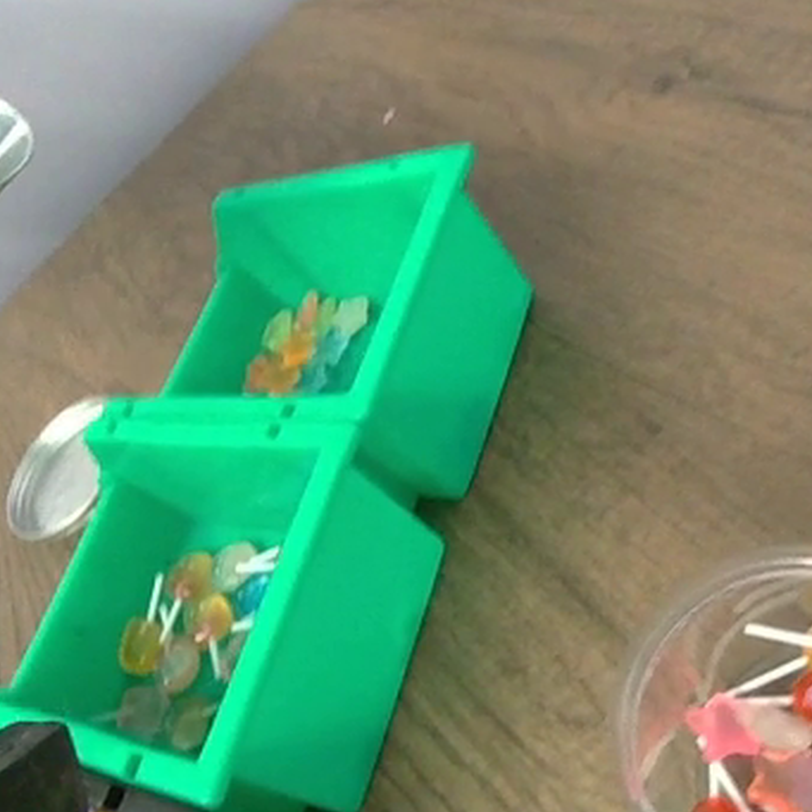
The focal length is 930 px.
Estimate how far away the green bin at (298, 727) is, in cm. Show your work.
Real size ≈ 11.9 cm
Opposite edges: (142, 786), (275, 424)
Size in pixels = √((275 - 142)² + (786 - 424)²) = 386 px
Distance from the camera = focal length × real size / size in pixels = 930 × 11.9 / 386 = 28.7 cm
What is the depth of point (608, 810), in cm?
27.6
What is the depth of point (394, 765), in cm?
32.0
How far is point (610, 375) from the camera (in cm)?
36.2
